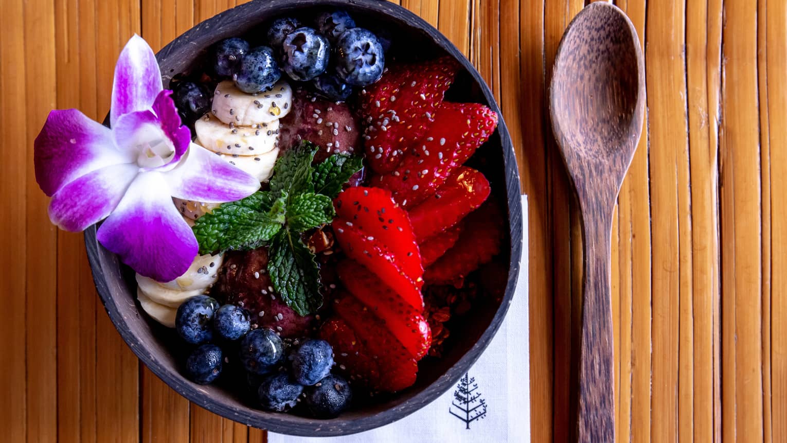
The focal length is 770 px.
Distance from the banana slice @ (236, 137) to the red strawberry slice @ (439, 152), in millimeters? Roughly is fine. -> Approximately 65 millimeters
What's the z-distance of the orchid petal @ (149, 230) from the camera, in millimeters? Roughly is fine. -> Approximately 226 millimeters
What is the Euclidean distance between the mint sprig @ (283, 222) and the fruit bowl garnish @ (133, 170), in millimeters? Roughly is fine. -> Approximately 48 millimeters
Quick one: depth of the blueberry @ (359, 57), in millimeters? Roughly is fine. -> Approximately 241 millimeters
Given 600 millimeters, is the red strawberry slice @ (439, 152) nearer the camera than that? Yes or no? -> Yes
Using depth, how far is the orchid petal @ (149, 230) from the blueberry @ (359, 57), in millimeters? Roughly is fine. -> Approximately 82 millimeters
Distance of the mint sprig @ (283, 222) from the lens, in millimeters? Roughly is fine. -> Approximately 248 millimeters
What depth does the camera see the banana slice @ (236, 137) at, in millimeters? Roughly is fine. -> Approximately 247 millimeters
